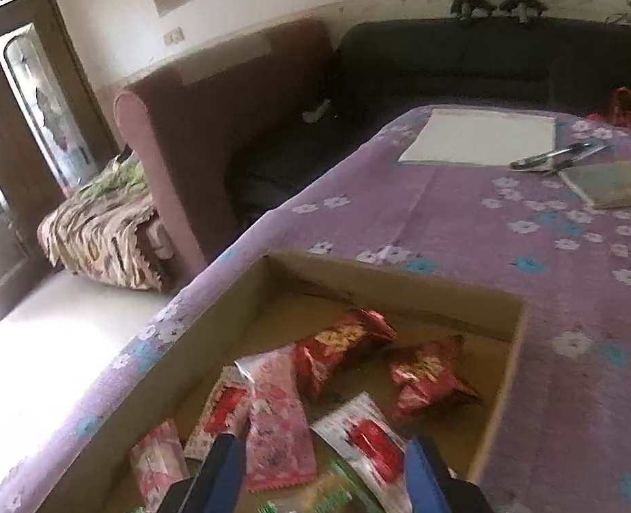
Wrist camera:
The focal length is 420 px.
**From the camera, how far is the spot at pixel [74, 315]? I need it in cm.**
It's 192 cm away.

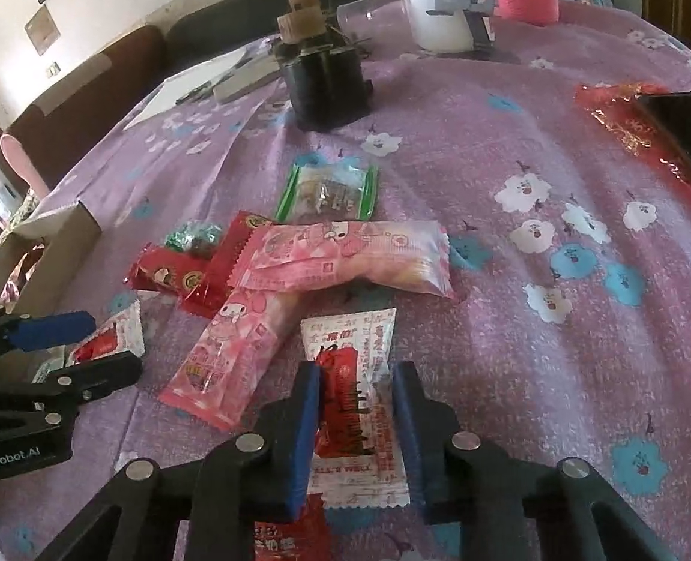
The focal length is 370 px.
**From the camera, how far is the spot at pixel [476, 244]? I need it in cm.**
It's 15 cm away.

